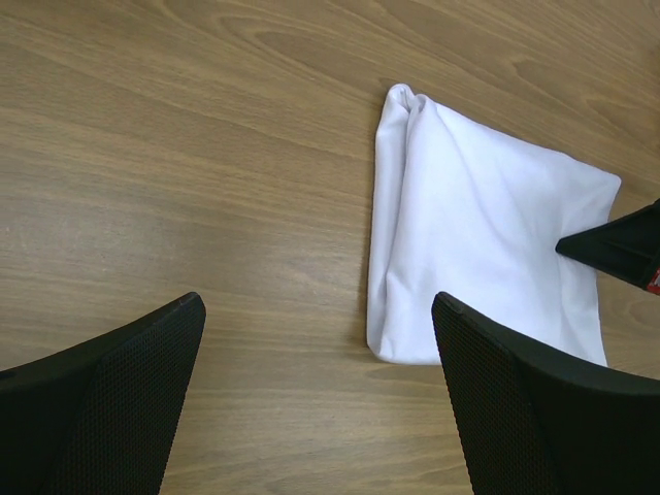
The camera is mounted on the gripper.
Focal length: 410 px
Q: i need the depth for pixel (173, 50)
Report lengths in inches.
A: 9.4
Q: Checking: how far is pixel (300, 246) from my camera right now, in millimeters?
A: 262
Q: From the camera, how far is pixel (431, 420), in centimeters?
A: 29.3
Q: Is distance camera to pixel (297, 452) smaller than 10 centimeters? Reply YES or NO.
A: NO
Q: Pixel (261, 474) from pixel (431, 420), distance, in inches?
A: 5.0
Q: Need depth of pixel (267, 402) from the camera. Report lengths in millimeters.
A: 243
